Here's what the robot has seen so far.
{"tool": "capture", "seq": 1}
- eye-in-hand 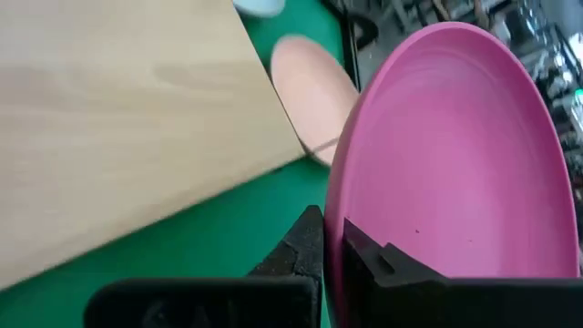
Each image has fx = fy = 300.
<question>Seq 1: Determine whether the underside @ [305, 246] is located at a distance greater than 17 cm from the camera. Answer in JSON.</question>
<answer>{"estimate": false}</answer>
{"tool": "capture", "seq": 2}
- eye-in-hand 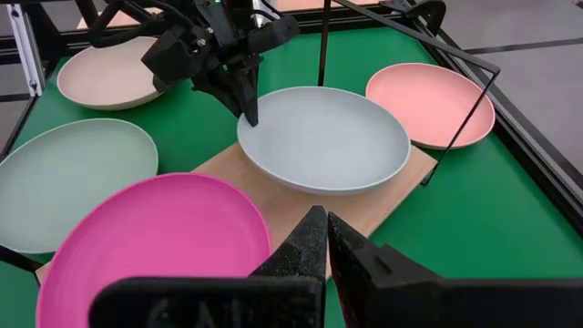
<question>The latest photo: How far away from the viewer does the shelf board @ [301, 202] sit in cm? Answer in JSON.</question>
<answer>{"estimate_cm": 32.4}</answer>
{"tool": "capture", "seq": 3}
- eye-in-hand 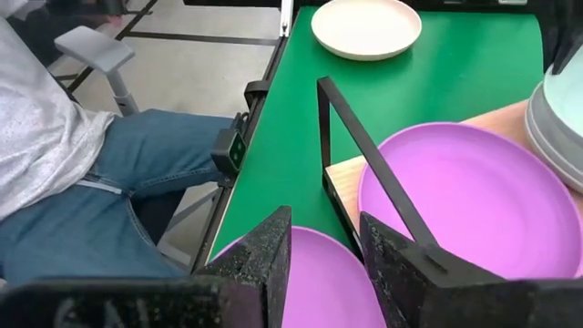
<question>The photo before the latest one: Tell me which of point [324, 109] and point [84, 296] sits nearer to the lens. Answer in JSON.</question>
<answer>{"estimate": "point [84, 296]"}</answer>
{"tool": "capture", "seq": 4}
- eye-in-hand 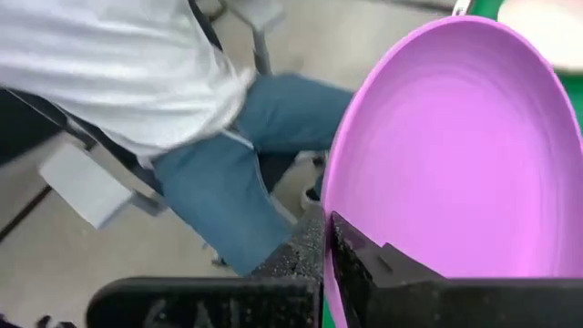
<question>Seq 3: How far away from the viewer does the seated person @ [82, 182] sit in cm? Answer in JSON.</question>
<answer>{"estimate_cm": 60.9}</answer>
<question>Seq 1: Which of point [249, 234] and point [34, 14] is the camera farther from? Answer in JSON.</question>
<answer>{"estimate": "point [249, 234]"}</answer>
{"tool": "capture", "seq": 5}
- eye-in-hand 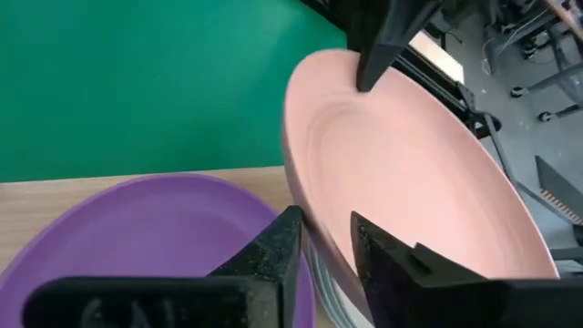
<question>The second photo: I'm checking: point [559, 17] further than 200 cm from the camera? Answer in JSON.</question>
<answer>{"estimate": true}</answer>
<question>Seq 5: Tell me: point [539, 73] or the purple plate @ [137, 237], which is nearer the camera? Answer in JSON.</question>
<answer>{"estimate": "purple plate @ [137, 237]"}</answer>
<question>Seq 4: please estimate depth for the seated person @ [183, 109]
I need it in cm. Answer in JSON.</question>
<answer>{"estimate_cm": 63.5}</answer>
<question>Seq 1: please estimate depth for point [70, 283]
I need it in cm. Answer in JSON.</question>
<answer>{"estimate_cm": 16.7}</answer>
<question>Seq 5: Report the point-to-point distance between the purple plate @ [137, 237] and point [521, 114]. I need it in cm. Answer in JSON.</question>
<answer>{"estimate_cm": 394.7}</answer>
